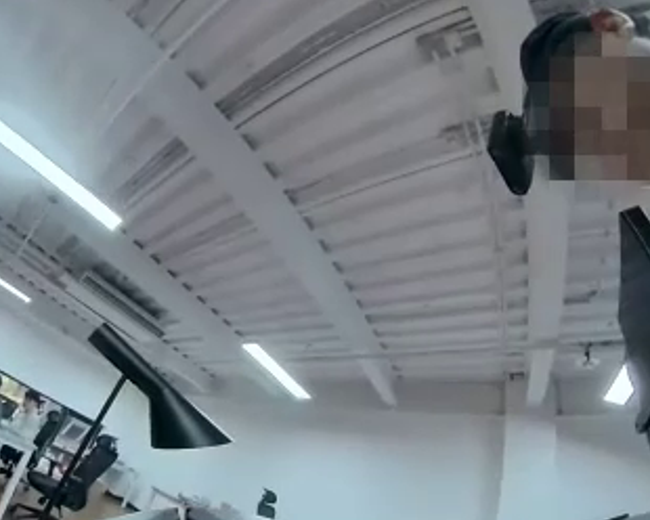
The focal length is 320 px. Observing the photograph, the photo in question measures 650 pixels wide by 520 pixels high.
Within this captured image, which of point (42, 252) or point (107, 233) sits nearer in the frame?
point (107, 233)

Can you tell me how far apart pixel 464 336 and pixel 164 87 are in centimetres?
323.0

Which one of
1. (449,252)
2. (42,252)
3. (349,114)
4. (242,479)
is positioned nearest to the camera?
(349,114)

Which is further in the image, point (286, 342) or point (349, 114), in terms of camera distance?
point (286, 342)

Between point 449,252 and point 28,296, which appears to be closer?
point 449,252

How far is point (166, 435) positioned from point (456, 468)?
12.131ft

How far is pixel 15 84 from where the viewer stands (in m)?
1.64

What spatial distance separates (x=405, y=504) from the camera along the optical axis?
2.95 meters

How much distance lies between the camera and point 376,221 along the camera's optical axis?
2476mm

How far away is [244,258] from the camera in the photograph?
2.94 metres

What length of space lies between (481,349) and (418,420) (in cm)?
111.8

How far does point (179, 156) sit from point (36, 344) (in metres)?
4.27

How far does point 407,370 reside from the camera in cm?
385.0

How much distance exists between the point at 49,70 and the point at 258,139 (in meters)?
1.60

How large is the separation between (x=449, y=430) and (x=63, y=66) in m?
4.88

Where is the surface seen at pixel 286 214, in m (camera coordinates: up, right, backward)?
(0.326, -0.266, -2.351)

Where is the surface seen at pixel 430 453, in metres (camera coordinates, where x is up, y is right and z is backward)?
(-2.029, 1.327, -3.287)

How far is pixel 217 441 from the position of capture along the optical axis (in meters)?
0.45

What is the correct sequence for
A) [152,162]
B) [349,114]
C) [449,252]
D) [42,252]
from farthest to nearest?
[42,252]
[449,252]
[152,162]
[349,114]

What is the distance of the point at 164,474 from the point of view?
396.5cm

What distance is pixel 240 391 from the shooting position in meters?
4.84

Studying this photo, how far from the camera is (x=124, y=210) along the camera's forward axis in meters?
2.61

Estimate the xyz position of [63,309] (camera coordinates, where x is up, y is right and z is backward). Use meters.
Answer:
(-0.593, -3.988, -3.771)
